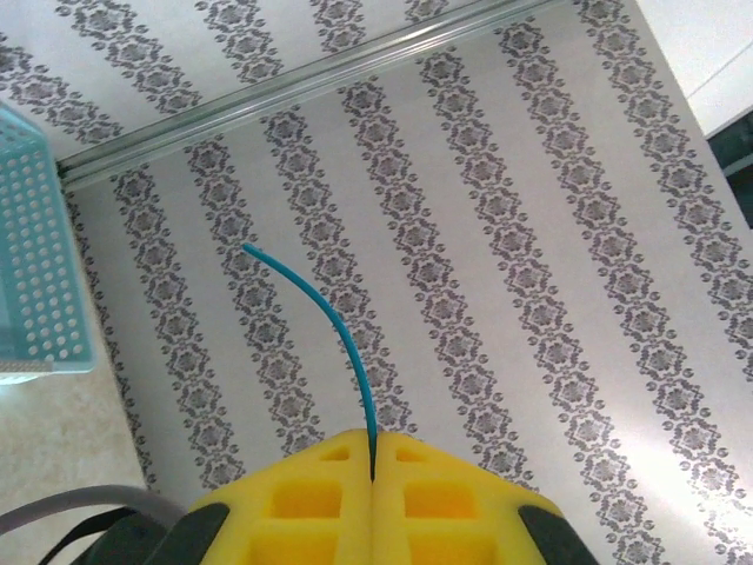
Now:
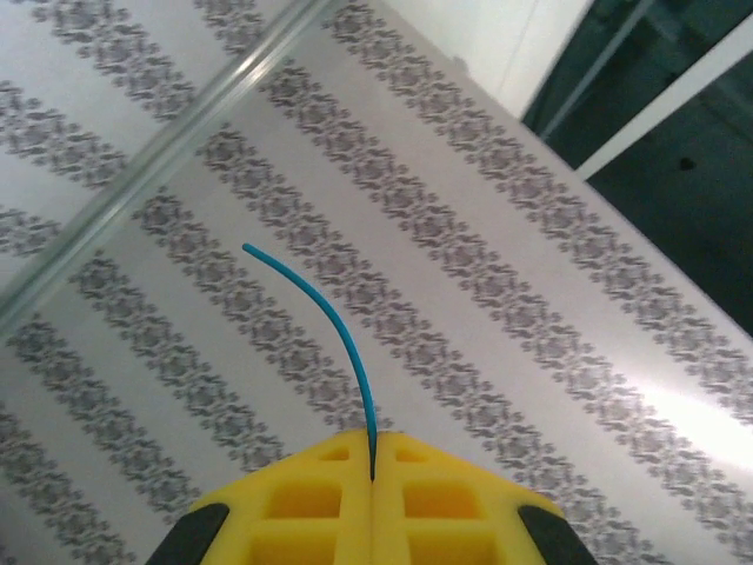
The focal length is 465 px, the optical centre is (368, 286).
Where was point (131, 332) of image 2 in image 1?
[294, 186]
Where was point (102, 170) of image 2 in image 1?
[342, 37]
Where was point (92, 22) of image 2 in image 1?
out of view
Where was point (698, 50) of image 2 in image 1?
out of view
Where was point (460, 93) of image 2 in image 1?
[669, 107]
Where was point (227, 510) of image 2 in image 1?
on the gripper
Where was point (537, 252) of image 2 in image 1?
[679, 271]
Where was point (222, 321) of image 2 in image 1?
[377, 211]
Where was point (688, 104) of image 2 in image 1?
out of view
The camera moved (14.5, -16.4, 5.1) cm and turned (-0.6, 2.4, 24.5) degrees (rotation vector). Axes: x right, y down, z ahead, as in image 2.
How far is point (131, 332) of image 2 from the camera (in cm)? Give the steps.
Match in image 1: (294, 186)
Lens distortion: small
With the camera's turn undone = (294, 186) rotated by (0.6, -2.4, -24.5) degrees = (238, 224)
Disparity in y = 224 - 332 = -108 px
Pixels from centre = 224 - 286 = -62 px
Depth = (focal length * move down - pixels from centre * move ahead) / disparity = (465 * (-16.4) - (-62) * 5.1) / (-108) = (-7626 - (-316.2)) / (-108) = -7309.8 / (-108) = 67.7 cm
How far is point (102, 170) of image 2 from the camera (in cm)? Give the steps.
Match in image 1: (342, 37)
Lens distortion: small
With the camera's turn undone = (342, 37) rotated by (0.6, -2.4, -24.5) degrees = (219, 67)
Disparity in x = 219 - 102 = 117 px
Pixels from centre = 219 - 368 = -149 px
Depth = (focal length * move right - pixels from centre * move ahead) / disparity = (465 * 14.5 - (-149) * 5.1) / 117 = (6742.5 - (-759.9)) / 117 = 7502.4 / 117 = 64.1 cm
